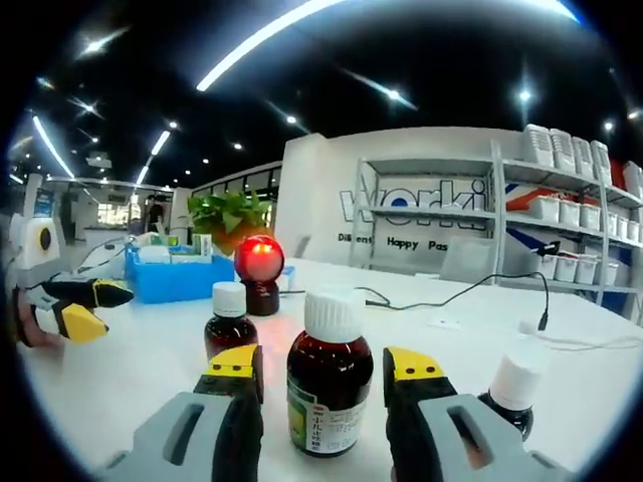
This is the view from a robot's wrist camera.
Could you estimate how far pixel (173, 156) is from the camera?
around 393 cm

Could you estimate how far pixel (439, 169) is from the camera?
around 212 cm

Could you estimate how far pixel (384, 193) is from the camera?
around 267 cm

